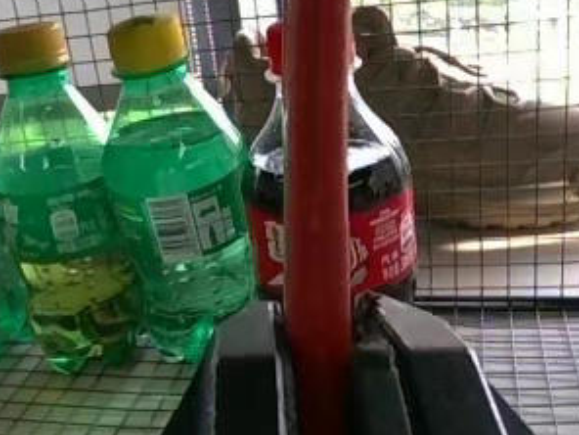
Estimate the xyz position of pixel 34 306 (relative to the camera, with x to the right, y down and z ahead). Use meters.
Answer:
(-0.118, 0.041, 0.348)

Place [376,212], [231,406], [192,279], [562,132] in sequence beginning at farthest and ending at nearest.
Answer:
1. [562,132]
2. [192,279]
3. [376,212]
4. [231,406]

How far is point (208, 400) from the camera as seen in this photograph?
7.2 cm

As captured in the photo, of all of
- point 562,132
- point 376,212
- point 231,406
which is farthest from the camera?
point 562,132

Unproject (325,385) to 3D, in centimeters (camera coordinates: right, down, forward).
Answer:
(0.4, 1.8, 8.1)

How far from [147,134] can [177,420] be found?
244 mm

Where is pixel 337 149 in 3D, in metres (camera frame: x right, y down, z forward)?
(0.005, -0.007, 0.080)

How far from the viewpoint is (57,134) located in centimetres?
32.8

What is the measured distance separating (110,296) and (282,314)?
273mm

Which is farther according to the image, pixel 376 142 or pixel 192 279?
pixel 192 279

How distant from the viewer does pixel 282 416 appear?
0.229 feet

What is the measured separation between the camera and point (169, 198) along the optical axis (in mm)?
307

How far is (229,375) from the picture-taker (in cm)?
7.5

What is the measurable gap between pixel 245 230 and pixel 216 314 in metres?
0.04

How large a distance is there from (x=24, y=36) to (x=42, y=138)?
0.04 metres

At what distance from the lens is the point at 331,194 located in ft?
0.26

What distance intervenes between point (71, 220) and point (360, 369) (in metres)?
0.27

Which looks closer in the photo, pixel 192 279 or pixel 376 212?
pixel 376 212

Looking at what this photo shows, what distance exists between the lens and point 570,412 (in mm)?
297

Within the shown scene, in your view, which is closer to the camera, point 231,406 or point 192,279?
point 231,406

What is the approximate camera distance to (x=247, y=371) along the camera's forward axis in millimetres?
76

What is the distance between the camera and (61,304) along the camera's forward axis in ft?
1.13

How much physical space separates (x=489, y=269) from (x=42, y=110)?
0.25 meters
